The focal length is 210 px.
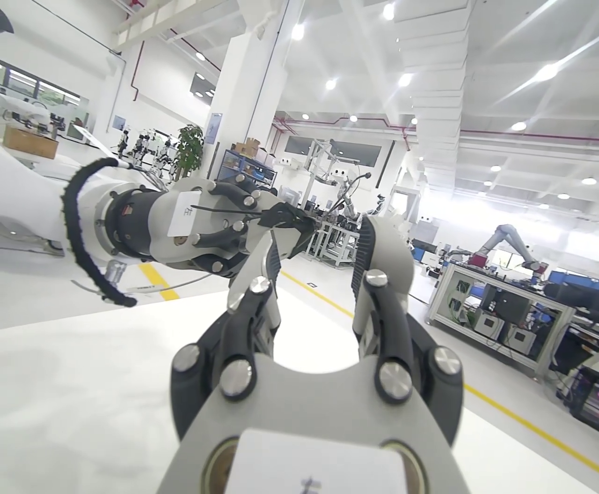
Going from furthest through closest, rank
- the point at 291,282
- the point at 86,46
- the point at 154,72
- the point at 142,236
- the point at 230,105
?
the point at 154,72
the point at 86,46
the point at 230,105
the point at 291,282
the point at 142,236

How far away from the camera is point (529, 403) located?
186.1cm

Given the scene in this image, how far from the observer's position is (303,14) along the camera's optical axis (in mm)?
4130

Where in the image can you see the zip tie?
(226,211)

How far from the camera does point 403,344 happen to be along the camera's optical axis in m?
0.065

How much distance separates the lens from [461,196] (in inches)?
246.48

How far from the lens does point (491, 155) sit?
546.1 centimetres

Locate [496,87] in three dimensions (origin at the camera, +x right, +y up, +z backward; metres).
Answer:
(3.423, 2.758, -3.996)

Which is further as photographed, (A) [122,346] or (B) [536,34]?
(B) [536,34]

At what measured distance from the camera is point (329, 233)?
4301mm

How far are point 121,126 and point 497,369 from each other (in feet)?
30.415

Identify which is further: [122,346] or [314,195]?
[314,195]

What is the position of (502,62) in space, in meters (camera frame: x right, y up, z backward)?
(3.215, 2.921, -3.614)

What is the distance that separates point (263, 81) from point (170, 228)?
231.95 inches

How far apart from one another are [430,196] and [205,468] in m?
7.426

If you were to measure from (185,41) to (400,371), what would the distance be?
852.5cm

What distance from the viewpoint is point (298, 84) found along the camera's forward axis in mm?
5720

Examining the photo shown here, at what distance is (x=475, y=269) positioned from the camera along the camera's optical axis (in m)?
2.871
